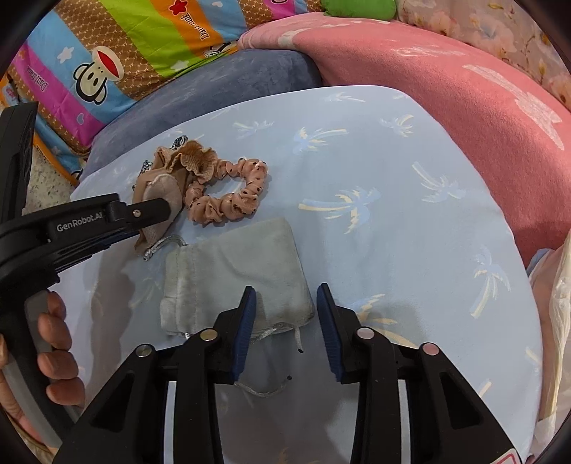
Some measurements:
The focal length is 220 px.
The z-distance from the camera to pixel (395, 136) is 18 centimetres.
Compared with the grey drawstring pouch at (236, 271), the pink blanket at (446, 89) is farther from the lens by 5 centimetres.
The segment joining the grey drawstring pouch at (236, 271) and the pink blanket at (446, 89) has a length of 36 centimetres.
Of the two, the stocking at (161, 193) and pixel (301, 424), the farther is the stocking at (161, 193).
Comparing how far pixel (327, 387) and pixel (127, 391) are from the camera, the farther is pixel (327, 387).
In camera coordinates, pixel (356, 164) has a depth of 17 centimetres.
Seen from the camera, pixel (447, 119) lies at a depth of 23 centimetres.
